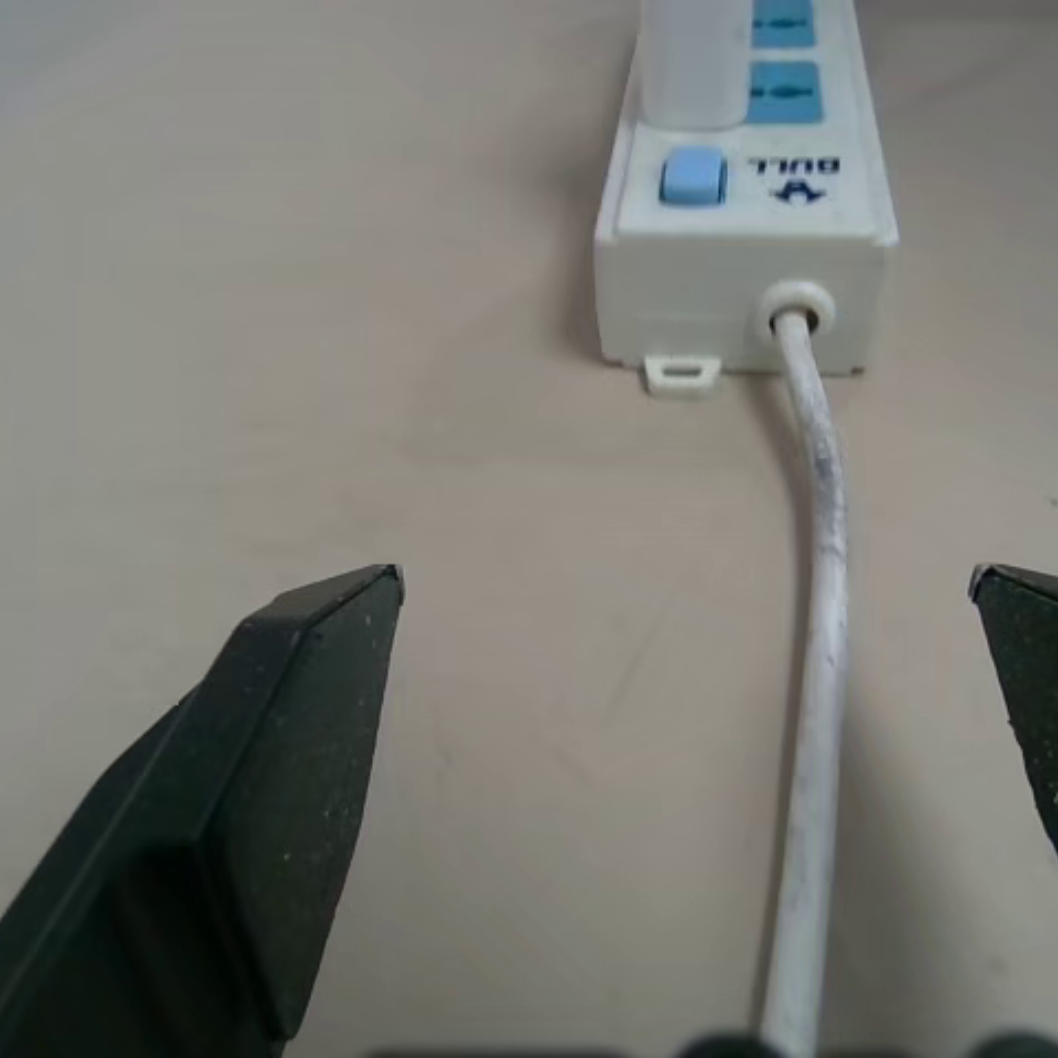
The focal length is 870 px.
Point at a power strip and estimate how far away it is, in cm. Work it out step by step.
Pixel: (757, 219)
Opposite edges: (601, 211), (885, 177)
Apparent size = sqrt((885 - 601)^2 + (211 - 177)^2) = 286 px
True size ≈ 5.6 cm
Distance from the camera = focal length * true size / apparent size = 870 * 5.6 / 286 = 17.0 cm
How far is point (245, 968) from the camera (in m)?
0.06
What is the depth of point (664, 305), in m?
0.17
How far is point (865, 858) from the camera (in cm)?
11.7
